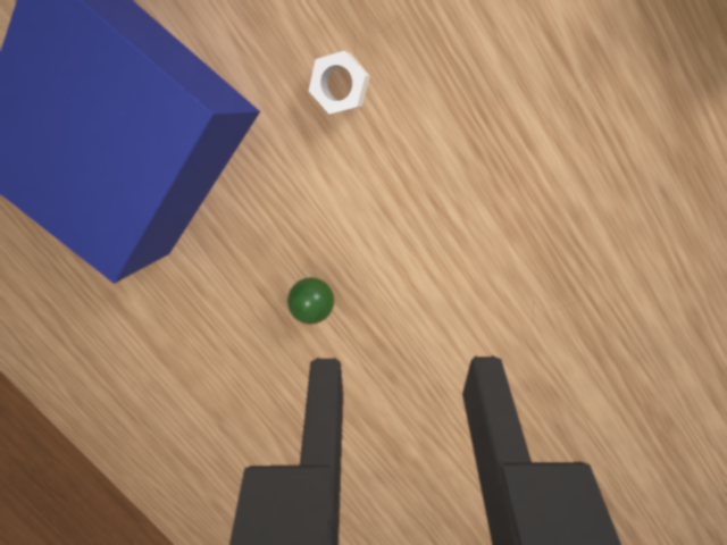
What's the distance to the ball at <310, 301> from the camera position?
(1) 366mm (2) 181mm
1
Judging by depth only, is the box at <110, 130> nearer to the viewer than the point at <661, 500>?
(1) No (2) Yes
2
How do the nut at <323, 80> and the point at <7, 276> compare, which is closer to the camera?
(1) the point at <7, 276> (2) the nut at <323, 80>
2
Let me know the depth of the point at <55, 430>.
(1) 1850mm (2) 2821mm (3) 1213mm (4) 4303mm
1
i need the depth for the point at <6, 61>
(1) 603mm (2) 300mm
2
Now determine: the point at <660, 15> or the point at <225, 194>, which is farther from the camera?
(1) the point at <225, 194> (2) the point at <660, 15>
1
